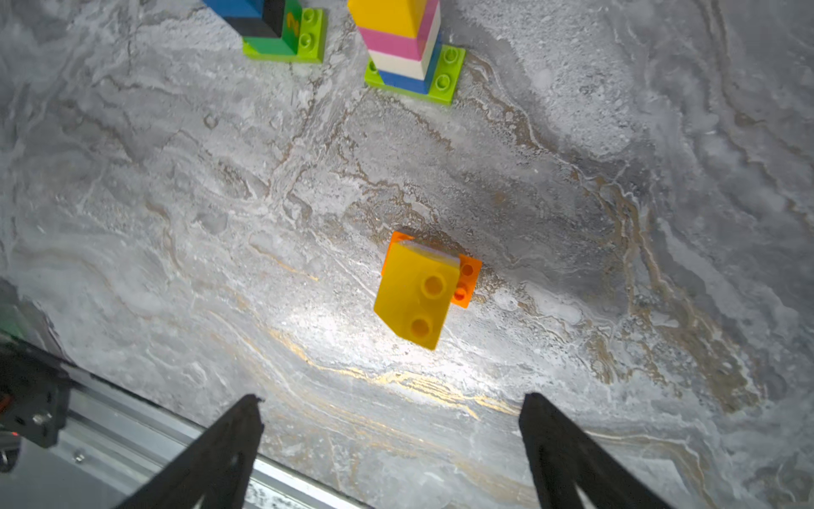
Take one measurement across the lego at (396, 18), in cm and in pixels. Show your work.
True span ≈ 3.3 cm
Edge pixels: (353, 18), (422, 18)
Span in the image = 422 - 353 = 69 px
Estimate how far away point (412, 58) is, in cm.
15.3
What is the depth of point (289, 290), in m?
0.230
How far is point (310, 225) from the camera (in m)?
0.224
